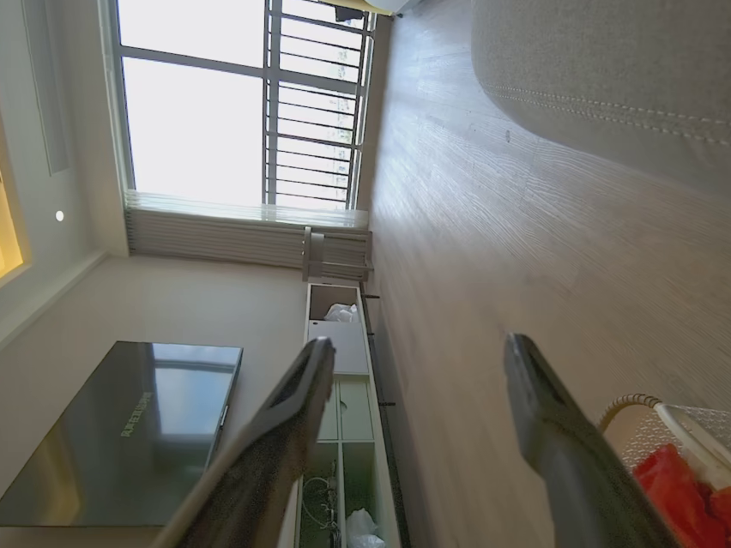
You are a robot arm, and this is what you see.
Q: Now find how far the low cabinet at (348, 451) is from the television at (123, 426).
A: 40.4 inches
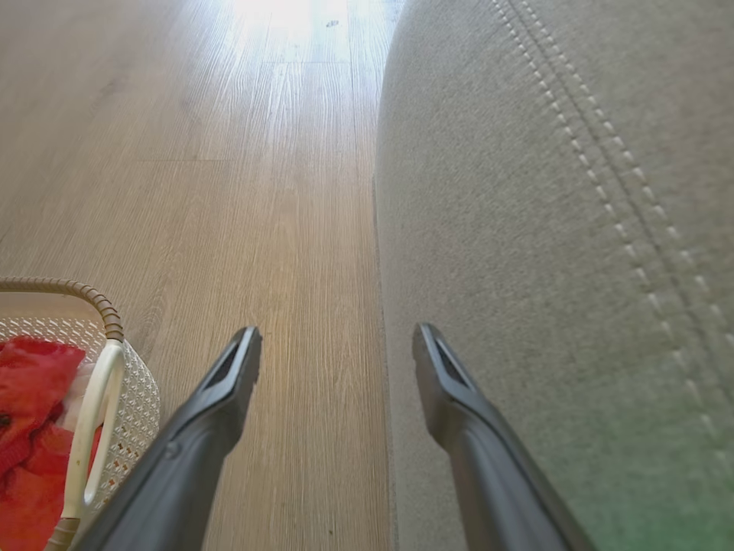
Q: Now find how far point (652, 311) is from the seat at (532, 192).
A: 2.0 inches
